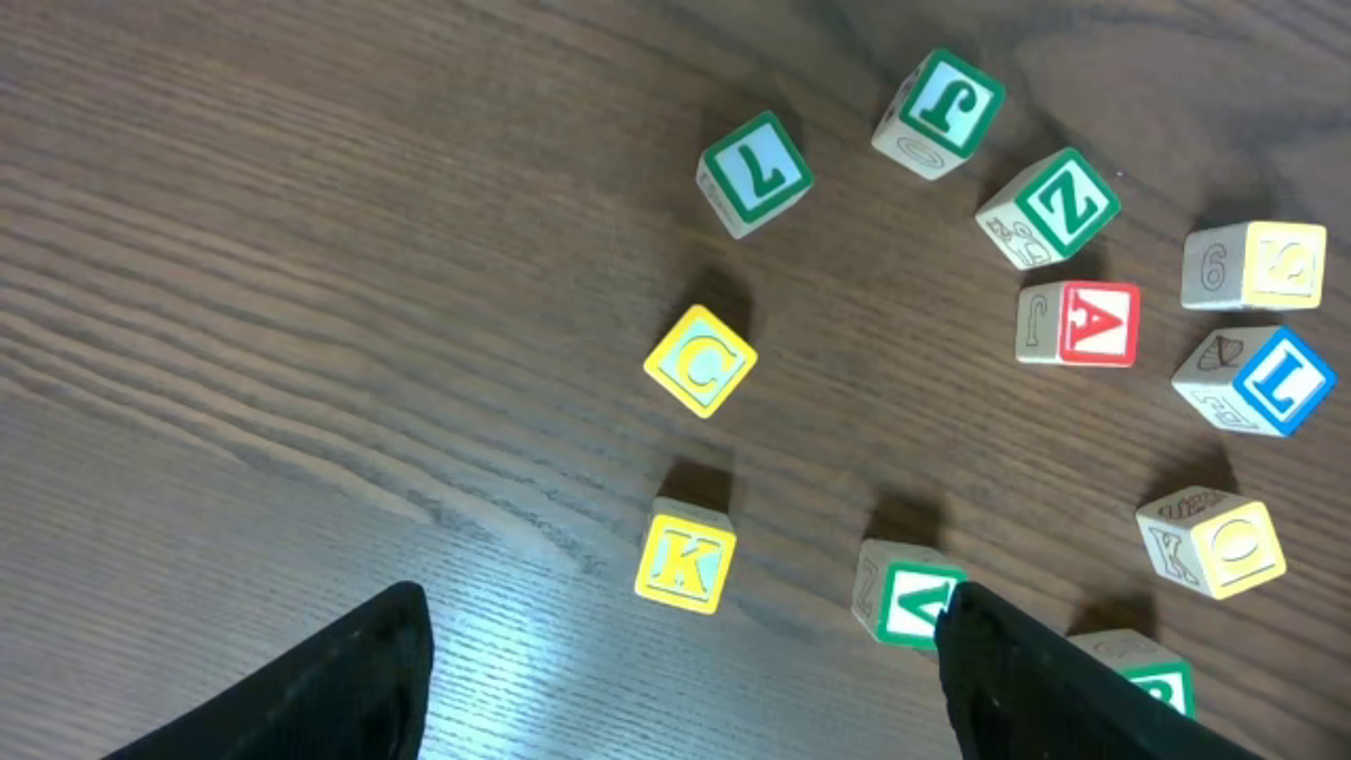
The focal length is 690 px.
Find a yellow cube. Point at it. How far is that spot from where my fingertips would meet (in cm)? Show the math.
Where the fingertips would meet: pixel (674, 623), depth ~ 9.5 cm
Yellow cube: pixel (701, 359), depth ~ 24.0 cm
Ahead = object depth - fingertip depth = 24.0 - 9.5 = 14.5 cm
Right of the fingertips ~ 0.8 cm
Down from the fingertips ~ -4.1 cm
Distance = sqrt(ahead**2 + right**2 + down**2) = sqrt(14.5**2 + 0.8**2 + (-4.1)**2) = 15.1 cm
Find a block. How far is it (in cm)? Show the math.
Pixel: (1254, 378)
Edges: (1215, 426), (1295, 334)
Size in the image = sqrt((1295 - 1215)**2 + (426 - 334)**2) = 122 px
True size ~ 4.4 cm
Depth = focal length * true size / size in the image = 690 * 4.4 / 122 = 24.9 cm
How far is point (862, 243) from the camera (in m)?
0.27
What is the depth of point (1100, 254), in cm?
27.6
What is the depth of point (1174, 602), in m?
0.28
